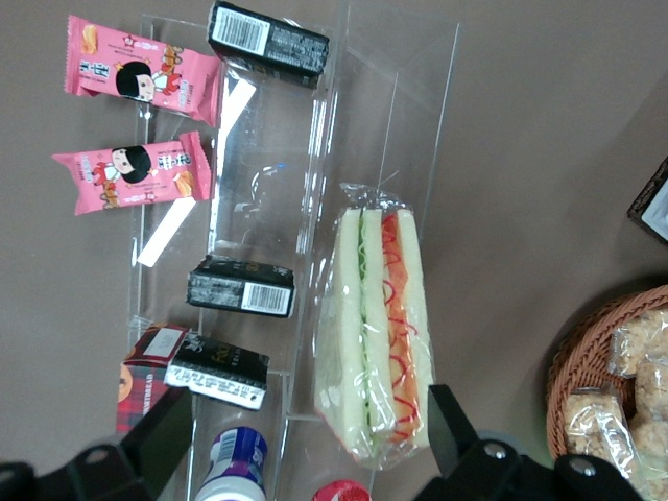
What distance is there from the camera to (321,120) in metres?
0.401

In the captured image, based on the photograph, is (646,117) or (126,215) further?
(646,117)

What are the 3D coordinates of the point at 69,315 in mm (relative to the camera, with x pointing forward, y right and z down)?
(420, -284, 68)

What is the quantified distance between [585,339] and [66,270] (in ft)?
1.784

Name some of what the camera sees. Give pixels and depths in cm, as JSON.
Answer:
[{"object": "sandwich", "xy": [377, 331], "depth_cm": 22.1}]

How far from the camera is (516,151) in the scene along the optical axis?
0.427m

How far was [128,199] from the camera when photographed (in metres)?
0.335

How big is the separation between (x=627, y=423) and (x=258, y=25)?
1.831ft

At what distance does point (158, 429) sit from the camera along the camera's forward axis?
112 mm

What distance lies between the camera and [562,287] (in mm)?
467

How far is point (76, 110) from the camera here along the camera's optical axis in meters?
0.378

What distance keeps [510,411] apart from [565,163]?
0.304m

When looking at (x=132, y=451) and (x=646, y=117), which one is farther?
(x=646, y=117)

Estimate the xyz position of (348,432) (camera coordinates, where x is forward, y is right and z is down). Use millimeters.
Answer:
(191, 5, 86)

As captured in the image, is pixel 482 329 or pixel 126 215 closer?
pixel 126 215

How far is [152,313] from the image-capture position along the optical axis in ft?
1.403

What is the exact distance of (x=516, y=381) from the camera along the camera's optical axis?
489 mm

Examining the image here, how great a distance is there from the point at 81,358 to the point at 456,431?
17.86 inches
